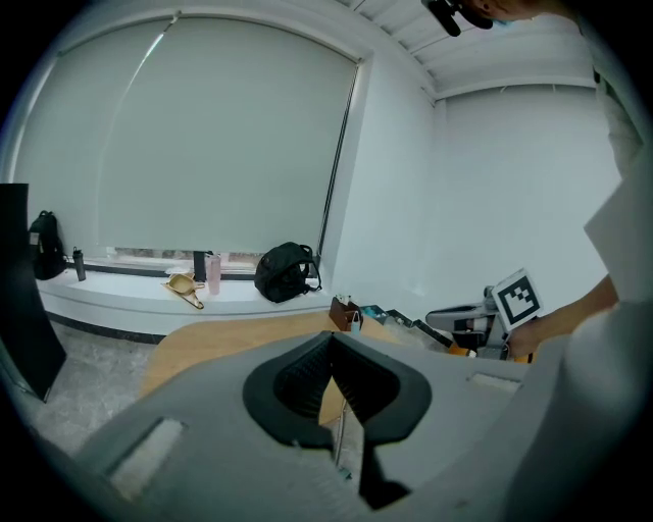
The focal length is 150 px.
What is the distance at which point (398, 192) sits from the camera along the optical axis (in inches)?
47.13

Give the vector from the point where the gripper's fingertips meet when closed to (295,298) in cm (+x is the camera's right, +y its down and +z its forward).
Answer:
(-24.0, 22.2, 92.5)

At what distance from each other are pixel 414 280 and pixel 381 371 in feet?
5.875

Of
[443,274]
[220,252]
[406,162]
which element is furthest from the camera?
[443,274]

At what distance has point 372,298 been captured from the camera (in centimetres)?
140.1

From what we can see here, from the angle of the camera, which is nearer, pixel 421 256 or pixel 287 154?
pixel 287 154

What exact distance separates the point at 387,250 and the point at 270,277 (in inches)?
38.58

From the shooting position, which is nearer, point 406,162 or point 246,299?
point 246,299

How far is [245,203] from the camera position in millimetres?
902

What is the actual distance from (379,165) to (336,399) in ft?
4.459

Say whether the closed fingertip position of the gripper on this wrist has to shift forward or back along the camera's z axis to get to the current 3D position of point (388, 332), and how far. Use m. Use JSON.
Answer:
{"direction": "forward", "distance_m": 0.611}

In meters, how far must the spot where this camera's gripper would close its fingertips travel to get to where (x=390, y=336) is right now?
0.736

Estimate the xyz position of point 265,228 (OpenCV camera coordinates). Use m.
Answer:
(-0.438, -0.207, 1.017)

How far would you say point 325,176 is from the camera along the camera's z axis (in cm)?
111.3

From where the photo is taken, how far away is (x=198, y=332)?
455 millimetres

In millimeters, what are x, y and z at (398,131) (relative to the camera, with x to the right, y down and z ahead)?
(593, -1093, 1029)

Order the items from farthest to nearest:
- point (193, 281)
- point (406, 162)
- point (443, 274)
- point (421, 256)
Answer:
point (421, 256)
point (443, 274)
point (406, 162)
point (193, 281)

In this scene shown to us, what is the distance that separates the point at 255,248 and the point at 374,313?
1070 millimetres

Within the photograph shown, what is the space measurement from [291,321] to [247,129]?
1177 millimetres

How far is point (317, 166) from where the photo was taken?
1057 mm

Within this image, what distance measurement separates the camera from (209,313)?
758mm

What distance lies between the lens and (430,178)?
1378mm

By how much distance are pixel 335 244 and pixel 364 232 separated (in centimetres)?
24.3

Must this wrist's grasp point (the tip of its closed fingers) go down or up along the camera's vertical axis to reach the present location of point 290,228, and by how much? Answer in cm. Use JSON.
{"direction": "up", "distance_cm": 27.2}

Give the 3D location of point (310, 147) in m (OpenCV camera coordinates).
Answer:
(-0.134, -0.815, 0.981)

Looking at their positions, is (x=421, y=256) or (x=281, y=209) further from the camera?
(x=421, y=256)

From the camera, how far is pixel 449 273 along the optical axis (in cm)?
127.2
